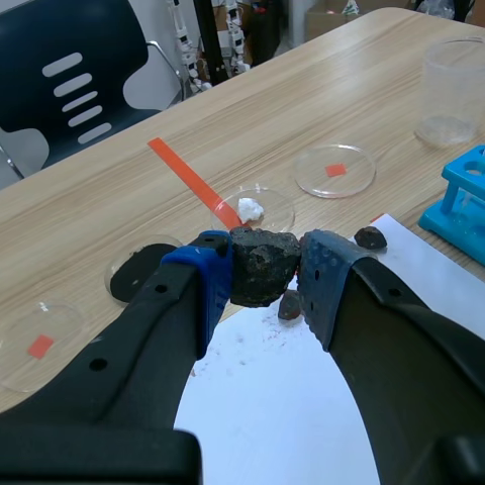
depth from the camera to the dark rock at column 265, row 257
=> 0.143 meters
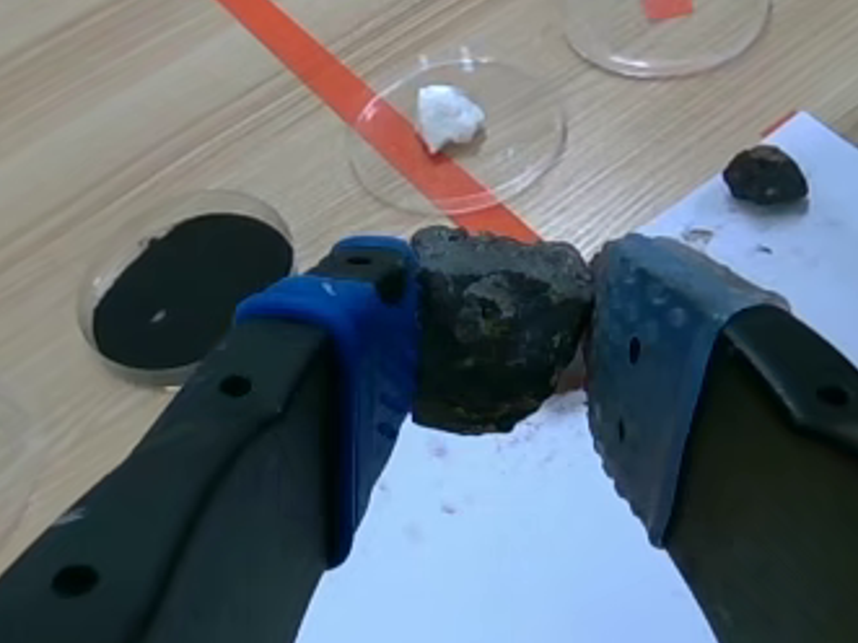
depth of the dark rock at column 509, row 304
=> 0.142 meters
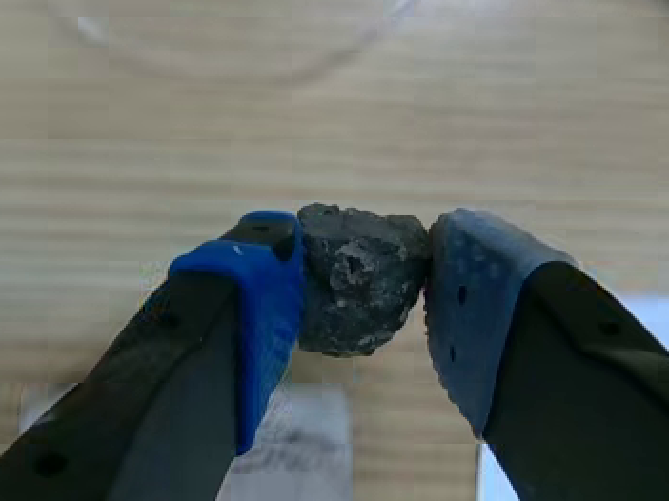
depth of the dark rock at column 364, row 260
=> 0.141 meters
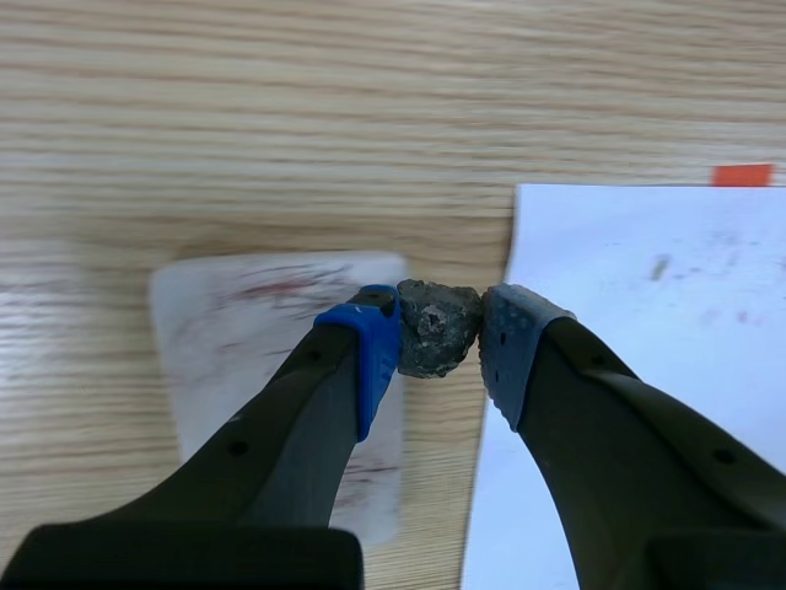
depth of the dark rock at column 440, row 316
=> 0.139 meters
